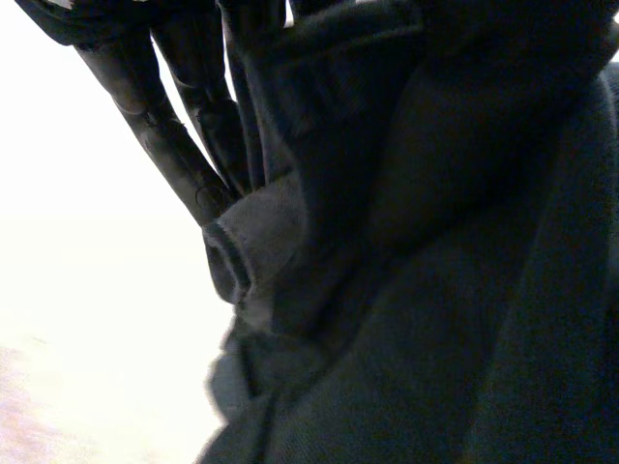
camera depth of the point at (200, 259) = 0.67m
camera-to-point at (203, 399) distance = 0.57m
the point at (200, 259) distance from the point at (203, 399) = 0.23m
